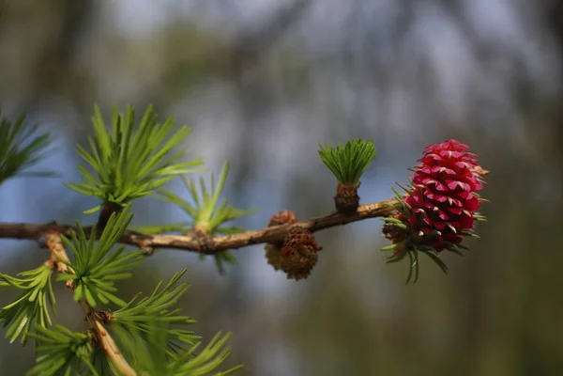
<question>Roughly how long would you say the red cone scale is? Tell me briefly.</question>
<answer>Probably 1.8 cm.</answer>
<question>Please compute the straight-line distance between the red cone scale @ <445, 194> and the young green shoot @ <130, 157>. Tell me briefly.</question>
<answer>The distance is about 5.6 cm.</answer>
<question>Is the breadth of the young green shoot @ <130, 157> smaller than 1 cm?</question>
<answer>No.</answer>
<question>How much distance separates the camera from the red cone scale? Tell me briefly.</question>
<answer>Its depth is about 10.7 cm.</answer>
